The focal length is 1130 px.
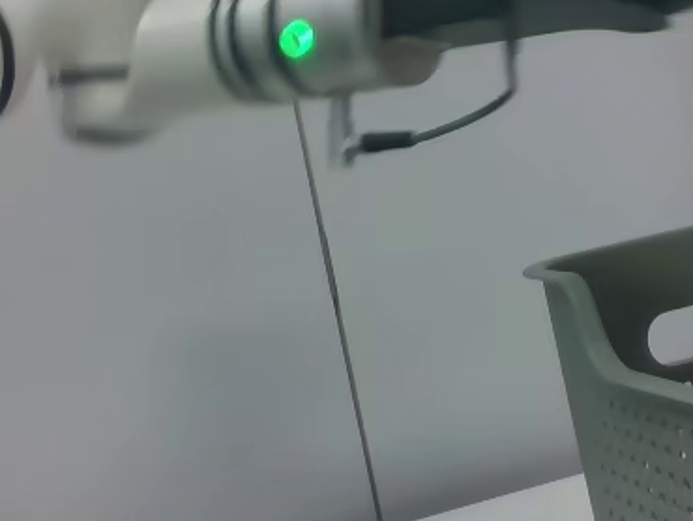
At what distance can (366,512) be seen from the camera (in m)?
0.84

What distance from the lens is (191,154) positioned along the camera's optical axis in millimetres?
795

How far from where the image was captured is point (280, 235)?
0.81 meters

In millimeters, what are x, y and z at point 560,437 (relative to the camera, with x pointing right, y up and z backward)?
(165, -137, -876)

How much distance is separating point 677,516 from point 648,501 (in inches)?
0.87

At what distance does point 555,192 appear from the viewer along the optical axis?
33.99 inches

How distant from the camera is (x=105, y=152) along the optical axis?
2.557ft

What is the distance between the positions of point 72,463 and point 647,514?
1.498 feet

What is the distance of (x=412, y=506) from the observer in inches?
33.46

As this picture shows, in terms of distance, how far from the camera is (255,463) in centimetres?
81.9

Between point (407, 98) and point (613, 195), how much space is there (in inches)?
7.07

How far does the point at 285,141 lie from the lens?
0.81 metres

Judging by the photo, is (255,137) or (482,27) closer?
(482,27)

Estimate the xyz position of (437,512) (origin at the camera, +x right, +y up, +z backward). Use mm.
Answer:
(69, -191, -856)

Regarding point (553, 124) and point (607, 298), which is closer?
point (607, 298)

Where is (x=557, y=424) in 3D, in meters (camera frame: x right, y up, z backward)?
(0.162, -0.126, -0.874)

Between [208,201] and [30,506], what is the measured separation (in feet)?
0.80

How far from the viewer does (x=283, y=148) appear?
81.1 centimetres

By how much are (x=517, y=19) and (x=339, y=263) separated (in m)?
0.37

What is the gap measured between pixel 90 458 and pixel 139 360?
0.07m

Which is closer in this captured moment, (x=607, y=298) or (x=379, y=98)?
(x=607, y=298)
